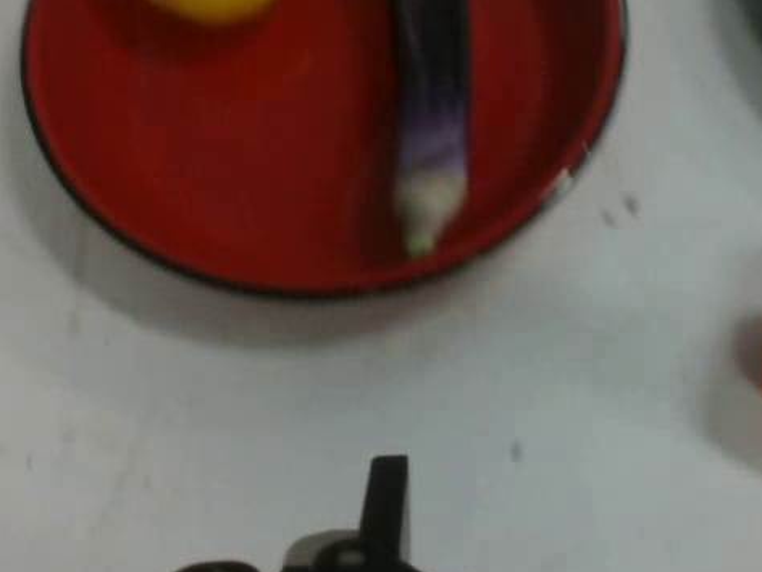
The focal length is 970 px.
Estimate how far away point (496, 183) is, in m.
0.395
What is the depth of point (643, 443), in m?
0.363
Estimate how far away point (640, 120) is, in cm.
41.6
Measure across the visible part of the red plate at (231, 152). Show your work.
Actual span ~ 21.6 cm
Edge pixels: (28, 107), (609, 107)
Span in pixels = 609 - 28 = 581 px
